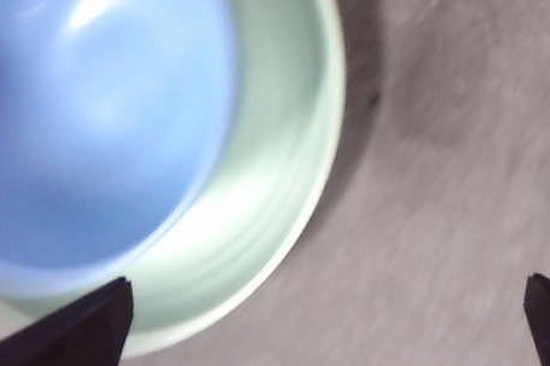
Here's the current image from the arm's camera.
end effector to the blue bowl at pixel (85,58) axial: 5.4 inches
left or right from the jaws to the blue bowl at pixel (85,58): left
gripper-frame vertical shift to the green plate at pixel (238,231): down: 1.4 inches
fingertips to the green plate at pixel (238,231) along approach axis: 3.7 inches
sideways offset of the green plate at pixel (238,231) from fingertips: left: 1.5 inches
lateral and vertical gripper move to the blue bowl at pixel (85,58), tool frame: left: 4.2 inches, then up: 1.1 inches
